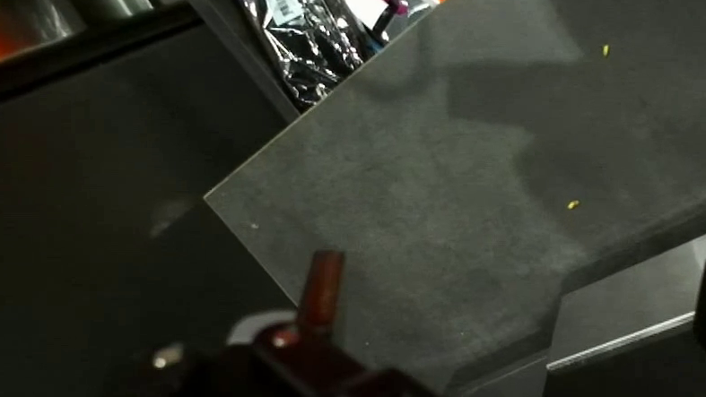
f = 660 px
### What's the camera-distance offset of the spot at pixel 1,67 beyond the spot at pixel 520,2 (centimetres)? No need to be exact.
~10 centimetres

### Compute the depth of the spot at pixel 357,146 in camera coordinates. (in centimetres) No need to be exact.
~38 centimetres

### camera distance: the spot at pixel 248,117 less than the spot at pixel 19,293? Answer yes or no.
no

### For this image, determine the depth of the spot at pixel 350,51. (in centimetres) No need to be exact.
~47 centimetres

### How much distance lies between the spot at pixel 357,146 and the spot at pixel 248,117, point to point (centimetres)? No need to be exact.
~15 centimetres

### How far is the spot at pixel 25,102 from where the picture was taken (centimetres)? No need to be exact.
~40 centimetres

